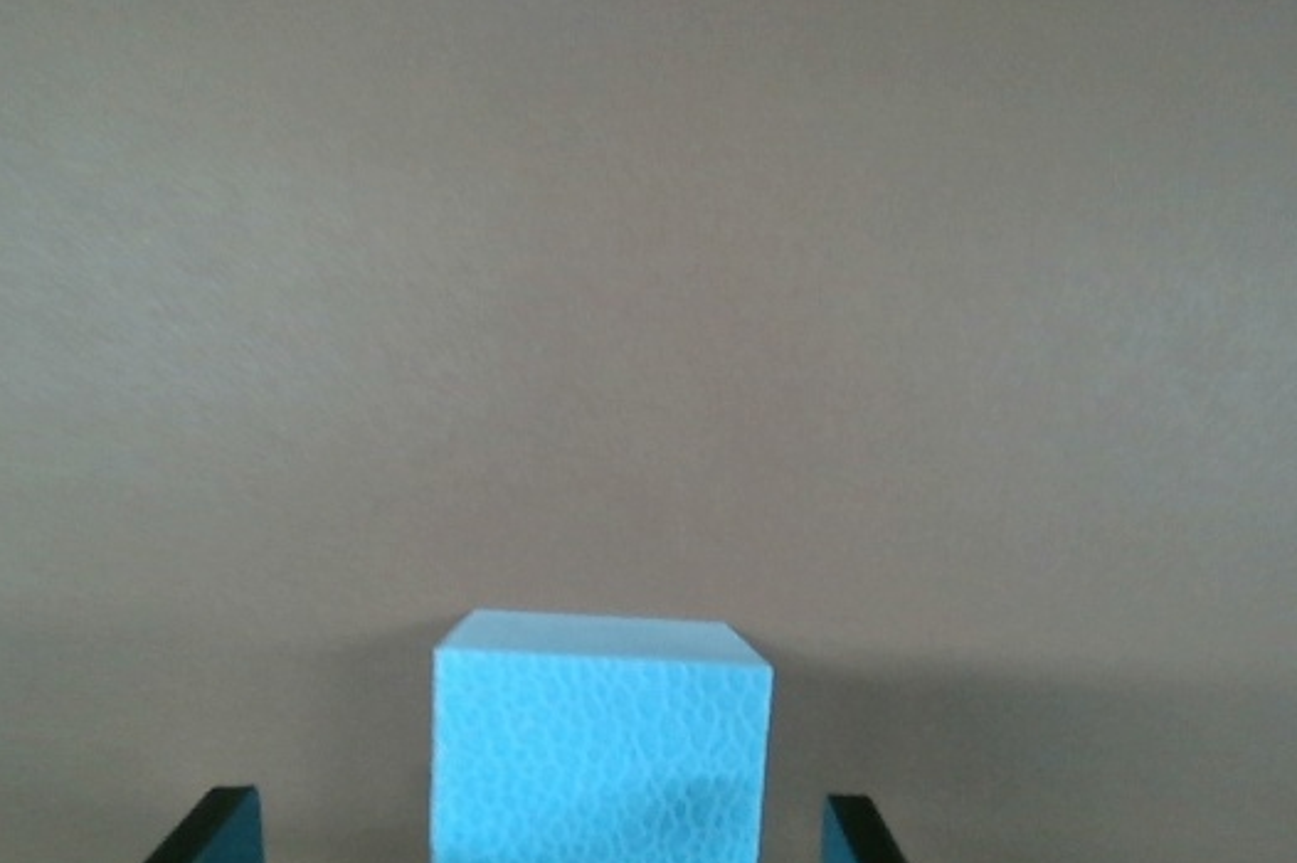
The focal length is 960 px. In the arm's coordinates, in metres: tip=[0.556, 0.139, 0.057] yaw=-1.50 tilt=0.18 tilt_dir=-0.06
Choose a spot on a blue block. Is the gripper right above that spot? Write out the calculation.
Blue block: pixel (597, 760)
Going straight down, the gripper lands at: (549, 814)
Gap right in the image ≈ 0.009 m
Gap up in the image ≈ 0.009 m
Image right, in the arm's axes = (cos(yaw), sin(yaw)) = (cos(-1.50), sin(-1.50)) = (0.071, -0.997)
Image up, in the arm's axes = (-sin(yaw), cos(yaw)) = (0.997, 0.071)
Move = gap right * image right + gap up * image up = 0.009 * (0.071, -0.997) + 0.009 * (0.997, 0.071) = (0.010, -0.008) m
Target = tip + move = (0.556, 0.139) + (0.010, -0.008) = (0.566, 0.131) m
Length of the move = sqrt(0.010^2 + (-0.008)^2) = 0.013 m
Lined up (within 0.02 m)? 0.013 < 0.02, so yes
